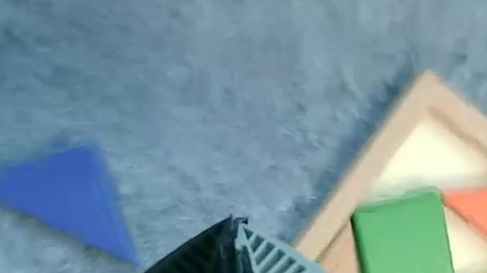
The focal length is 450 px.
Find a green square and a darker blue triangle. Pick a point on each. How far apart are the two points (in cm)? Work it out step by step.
Green square: at (402, 240), depth ≈ 17.6 cm
Darker blue triangle: at (60, 195), depth ≈ 16.7 cm
Offset across the image ≈ 13.0 cm
Depth offset = 17.6 - 16.7 = 0.9 cm
Total distance = √(offset across the image² + depth offset²) = √(13.0² + 0.9²) = 13.0 cm
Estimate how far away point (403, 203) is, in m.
0.175
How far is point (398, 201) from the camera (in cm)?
17.6
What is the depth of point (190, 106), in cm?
17.5
